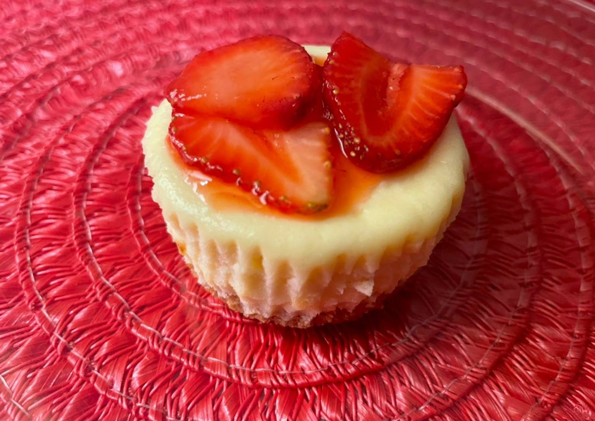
Query: Looking at the picture, what's the actual width of the dessert on plate?
Result: 2.7 inches
Query: Depth estimate for the dessert on plate, please.
Result: 6.4 inches
Query: Give an estimate of the overall length of the sliced strawberry at [261, 160].
Result: 1.4 inches
